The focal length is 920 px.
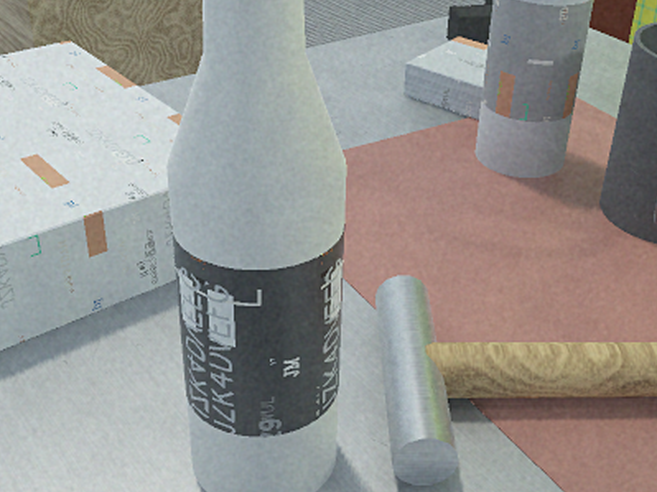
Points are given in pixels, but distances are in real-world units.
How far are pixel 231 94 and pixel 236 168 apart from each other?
2.3 cm

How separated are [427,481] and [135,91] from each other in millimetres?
303

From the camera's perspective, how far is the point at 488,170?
0.597 meters

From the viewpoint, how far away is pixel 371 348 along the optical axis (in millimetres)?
446

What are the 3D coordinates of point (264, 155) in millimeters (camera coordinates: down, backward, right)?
(-28, -283, -20)

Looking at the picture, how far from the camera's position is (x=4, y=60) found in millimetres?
586

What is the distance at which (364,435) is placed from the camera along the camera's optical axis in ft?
1.303

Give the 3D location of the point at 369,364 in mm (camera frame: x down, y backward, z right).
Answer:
(56, -436, 20)

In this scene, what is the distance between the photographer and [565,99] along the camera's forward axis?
1.853 feet

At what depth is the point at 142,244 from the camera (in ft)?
1.522

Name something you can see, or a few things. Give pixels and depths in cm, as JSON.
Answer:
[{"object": "box", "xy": [18, 188], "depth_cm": 45.5}, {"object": "hammer", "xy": [590, 374], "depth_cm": 40.1}]

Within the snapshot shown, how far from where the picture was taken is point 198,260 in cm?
30.5

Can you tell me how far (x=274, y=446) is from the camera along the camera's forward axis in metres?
0.344
